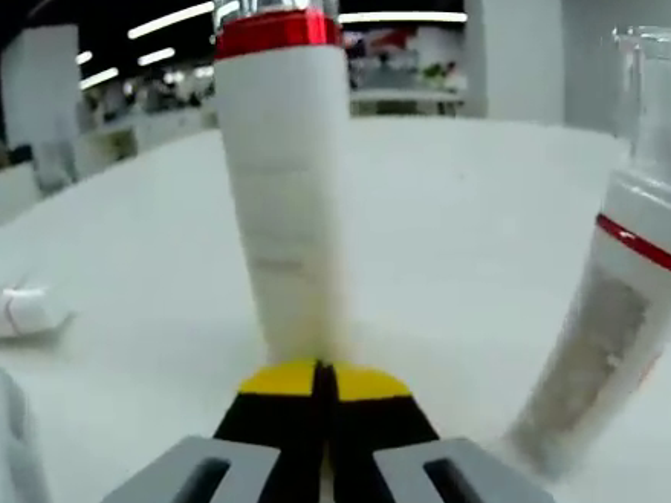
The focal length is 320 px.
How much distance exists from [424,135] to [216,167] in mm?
377

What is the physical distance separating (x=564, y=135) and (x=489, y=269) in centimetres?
63.5

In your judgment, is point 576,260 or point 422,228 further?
point 422,228

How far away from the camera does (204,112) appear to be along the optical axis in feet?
7.289

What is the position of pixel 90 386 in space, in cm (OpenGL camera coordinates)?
(-11.3, -6.7, -11.1)

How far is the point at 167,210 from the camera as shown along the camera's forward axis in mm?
314

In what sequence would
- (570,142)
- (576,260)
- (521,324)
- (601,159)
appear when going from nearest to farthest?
(521,324), (576,260), (601,159), (570,142)

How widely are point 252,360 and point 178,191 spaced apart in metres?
0.309

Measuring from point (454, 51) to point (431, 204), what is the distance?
13.984 ft

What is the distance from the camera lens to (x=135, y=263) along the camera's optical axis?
214 mm

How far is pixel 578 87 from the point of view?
215.2 cm

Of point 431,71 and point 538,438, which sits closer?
point 538,438

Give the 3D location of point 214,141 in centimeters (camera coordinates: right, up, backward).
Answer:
(-28.9, 25.9, -70.9)

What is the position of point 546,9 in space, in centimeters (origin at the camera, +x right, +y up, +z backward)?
(175.1, 189.6, -166.7)

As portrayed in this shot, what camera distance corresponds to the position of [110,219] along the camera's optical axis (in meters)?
0.306

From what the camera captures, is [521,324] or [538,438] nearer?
[538,438]

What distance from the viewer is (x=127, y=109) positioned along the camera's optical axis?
3.390 metres

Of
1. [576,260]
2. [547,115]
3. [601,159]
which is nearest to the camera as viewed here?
[576,260]

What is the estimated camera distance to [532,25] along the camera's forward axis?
176.3cm

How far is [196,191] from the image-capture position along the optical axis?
0.363 m

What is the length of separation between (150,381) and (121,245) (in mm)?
176

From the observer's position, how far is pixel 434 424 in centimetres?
10.0

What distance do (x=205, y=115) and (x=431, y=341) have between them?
258.3 cm
